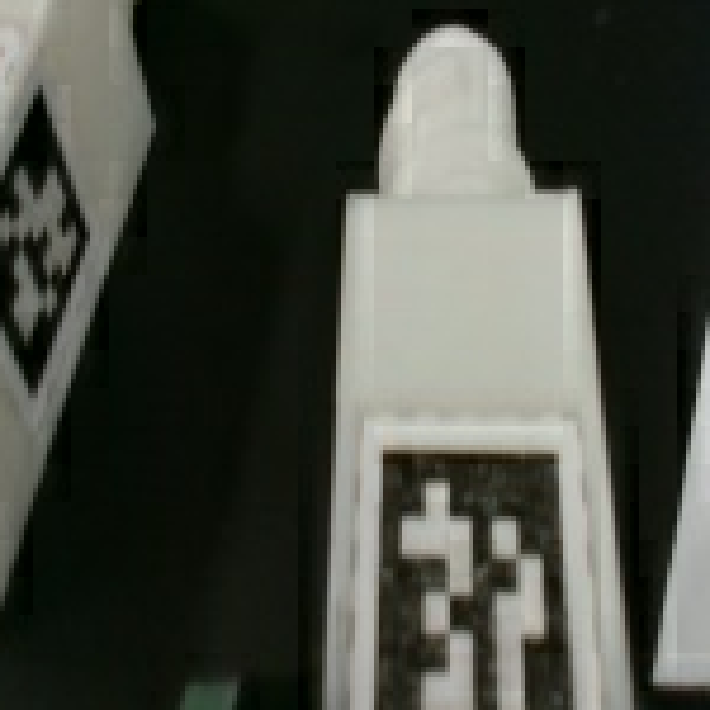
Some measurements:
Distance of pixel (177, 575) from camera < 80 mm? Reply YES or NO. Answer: NO.
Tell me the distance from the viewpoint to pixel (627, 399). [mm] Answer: 116 mm.
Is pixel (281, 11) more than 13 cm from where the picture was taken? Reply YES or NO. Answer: YES.
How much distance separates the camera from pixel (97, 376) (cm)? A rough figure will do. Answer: 13 cm.
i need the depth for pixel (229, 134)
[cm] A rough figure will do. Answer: 15 cm.
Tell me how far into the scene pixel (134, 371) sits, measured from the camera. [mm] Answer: 132 mm.
